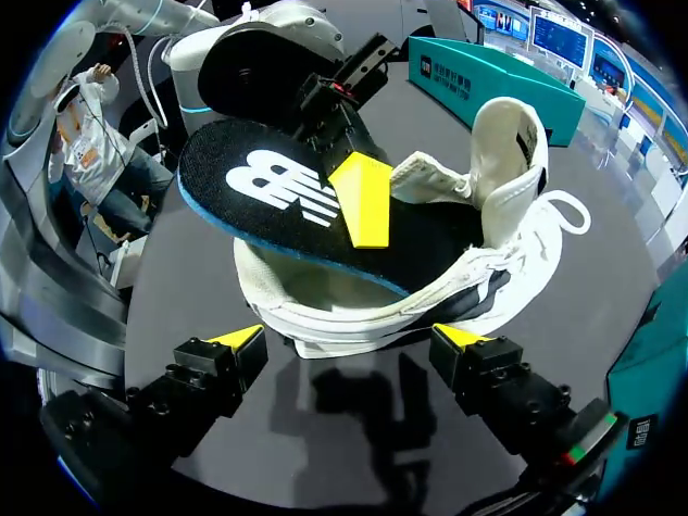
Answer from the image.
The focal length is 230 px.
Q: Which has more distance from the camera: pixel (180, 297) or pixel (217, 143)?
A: Pixel (180, 297)
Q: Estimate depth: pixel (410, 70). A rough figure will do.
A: About 440mm
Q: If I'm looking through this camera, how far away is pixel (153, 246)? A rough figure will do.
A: About 284mm
